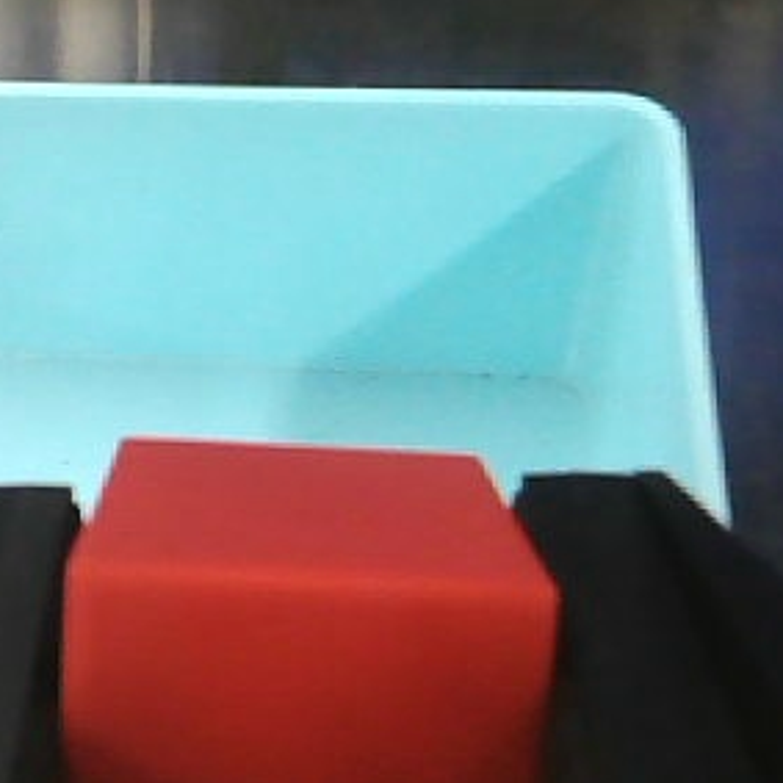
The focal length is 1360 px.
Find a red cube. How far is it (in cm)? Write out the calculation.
Position in the image: (311, 629)
Edge pixels: (65, 673), (549, 673)
Apparent size = 549 - 65 = 484 px
Actual size ≈ 3.2 cm
Distance from the camera = focal length × actual size / apparent size = 1360 × 3.2 / 484 = 9.0 cm
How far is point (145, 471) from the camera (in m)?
0.11
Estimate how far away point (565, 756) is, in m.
0.09
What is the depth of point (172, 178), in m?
0.35
